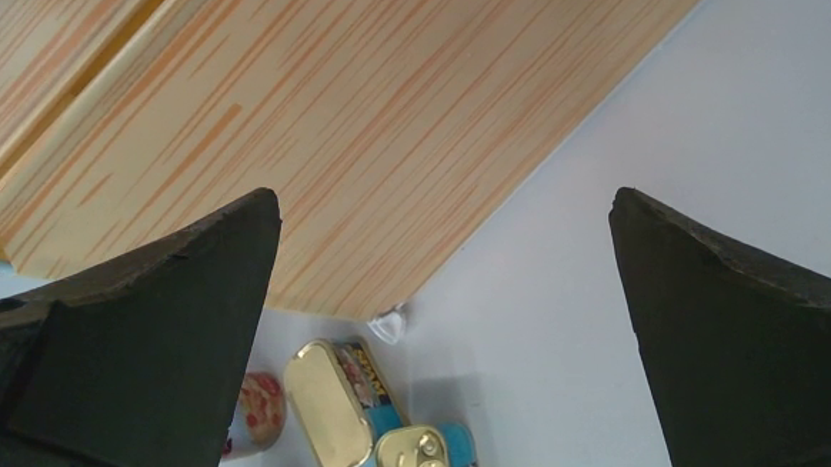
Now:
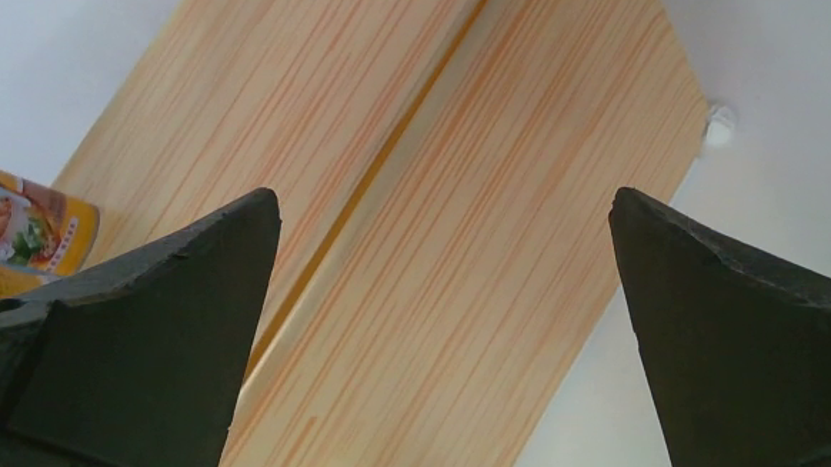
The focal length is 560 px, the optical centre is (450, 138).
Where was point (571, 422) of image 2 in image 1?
[520, 229]
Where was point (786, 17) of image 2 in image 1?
out of view
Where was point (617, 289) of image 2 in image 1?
[599, 104]
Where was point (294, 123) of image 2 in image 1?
out of view
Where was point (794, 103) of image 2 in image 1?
out of view
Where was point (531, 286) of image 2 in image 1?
[516, 54]
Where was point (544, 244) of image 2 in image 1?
[542, 6]
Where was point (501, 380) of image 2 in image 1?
[460, 158]
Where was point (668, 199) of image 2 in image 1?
[679, 19]
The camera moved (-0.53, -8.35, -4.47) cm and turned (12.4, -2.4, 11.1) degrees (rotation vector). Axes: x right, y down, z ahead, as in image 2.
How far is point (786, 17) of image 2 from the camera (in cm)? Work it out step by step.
Same point in image 1: out of view, so can't triangulate
Depth ≈ 49.1 cm
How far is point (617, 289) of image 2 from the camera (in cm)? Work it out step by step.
Same point in image 1: (599, 104)
Lens distortion: small
Corrected for the turn = (599, 104) rotated by (-12.4, 2.4, -11.1) degrees = (627, 194)
Disparity in y = 194 - 289 = -95 px
Pixels from centre = 194 - 138 = 56 px
Depth = (focal length · move down - pixels from centre · move ahead) / disparity = (560 · (-8.35) - 56 · (-4.47)) / (-95) = (-4676 - (-250.32)) / (-95) = -4425.68 / (-95) = 46.6 cm
